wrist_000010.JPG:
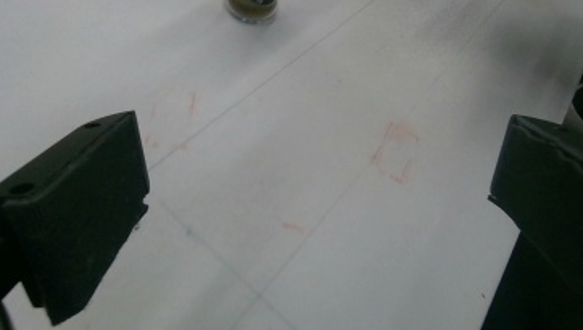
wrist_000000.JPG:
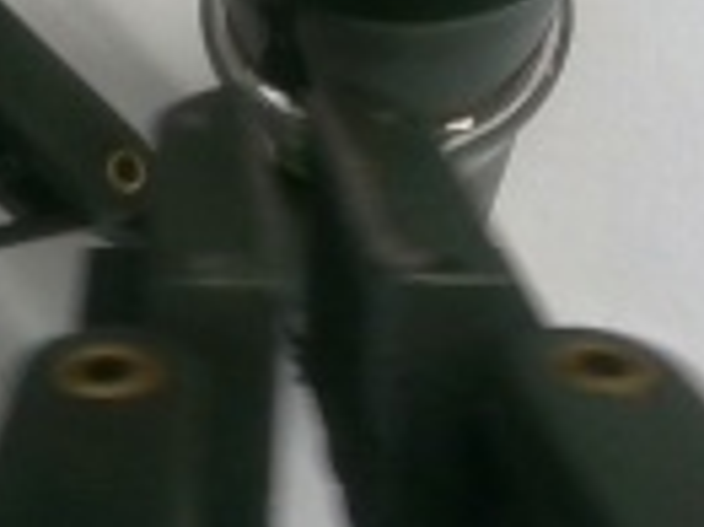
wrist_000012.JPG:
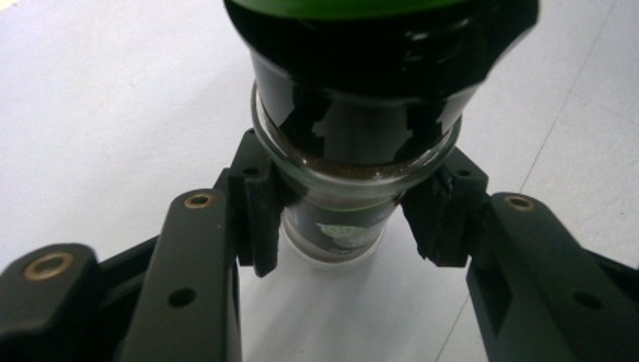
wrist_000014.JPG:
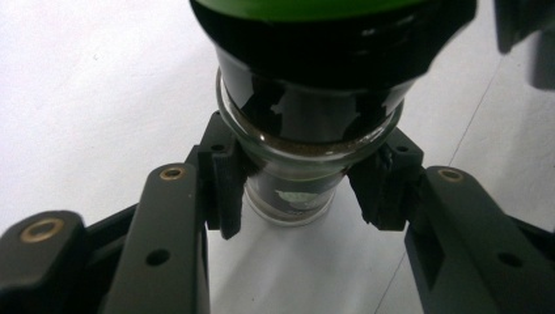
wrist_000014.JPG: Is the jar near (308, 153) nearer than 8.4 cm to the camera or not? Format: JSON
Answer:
{"result": true}
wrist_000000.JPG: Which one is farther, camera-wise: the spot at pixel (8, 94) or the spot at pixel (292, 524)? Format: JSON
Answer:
{"result": "spot at pixel (292, 524)"}
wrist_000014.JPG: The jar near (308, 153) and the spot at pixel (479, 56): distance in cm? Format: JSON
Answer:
{"result_cm": 17.6}
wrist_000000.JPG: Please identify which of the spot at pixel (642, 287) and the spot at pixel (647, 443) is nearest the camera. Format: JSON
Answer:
{"result": "spot at pixel (647, 443)"}
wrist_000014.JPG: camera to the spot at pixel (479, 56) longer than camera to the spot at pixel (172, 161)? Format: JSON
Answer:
{"result": true}
